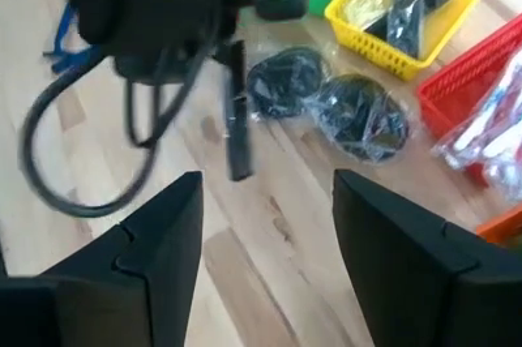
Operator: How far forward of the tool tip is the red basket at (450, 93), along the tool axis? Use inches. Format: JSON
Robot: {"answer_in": 12.0}
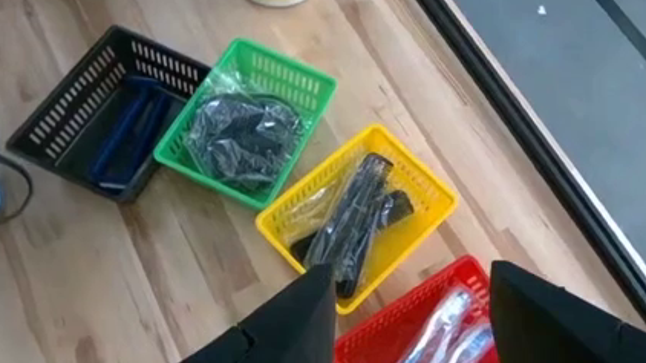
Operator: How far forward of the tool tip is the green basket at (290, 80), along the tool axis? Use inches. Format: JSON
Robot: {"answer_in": 16.5}
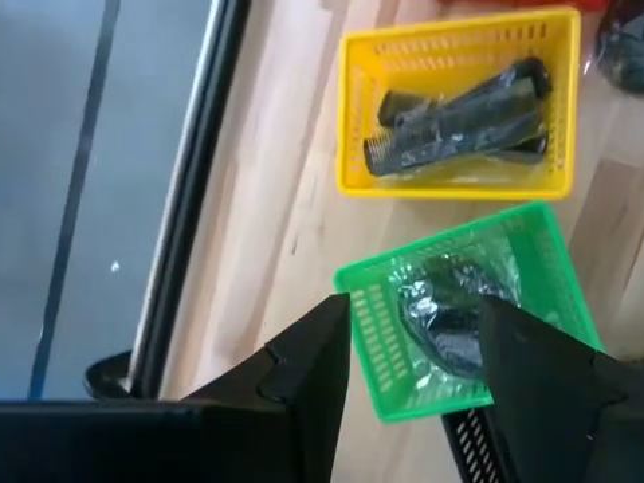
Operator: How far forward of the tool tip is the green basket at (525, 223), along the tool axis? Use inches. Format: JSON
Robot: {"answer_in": 7.1}
